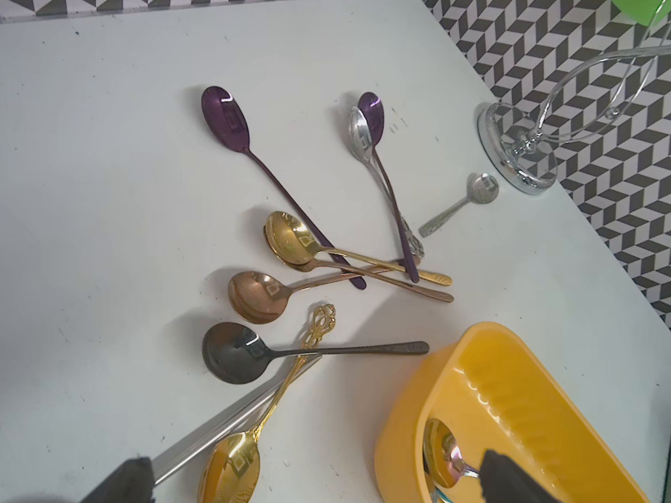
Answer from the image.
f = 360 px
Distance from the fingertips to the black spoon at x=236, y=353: 6.2 in.
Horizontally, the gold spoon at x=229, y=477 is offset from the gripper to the left.
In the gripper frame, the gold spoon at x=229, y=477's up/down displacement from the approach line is 4.9 in down.
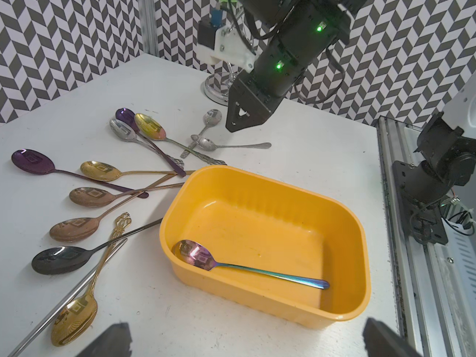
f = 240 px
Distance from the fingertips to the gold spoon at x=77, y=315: 9.3 in.
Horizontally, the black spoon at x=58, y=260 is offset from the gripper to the left.
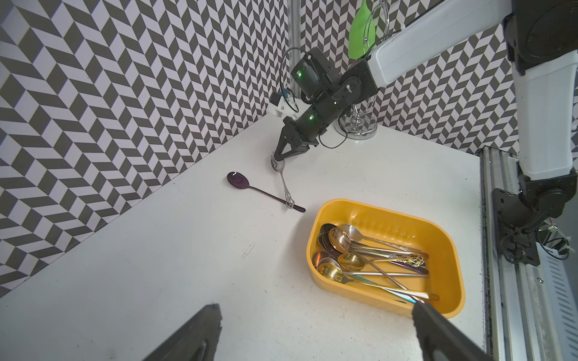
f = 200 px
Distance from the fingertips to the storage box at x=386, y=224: 14.3 in.
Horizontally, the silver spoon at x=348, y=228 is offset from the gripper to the right.
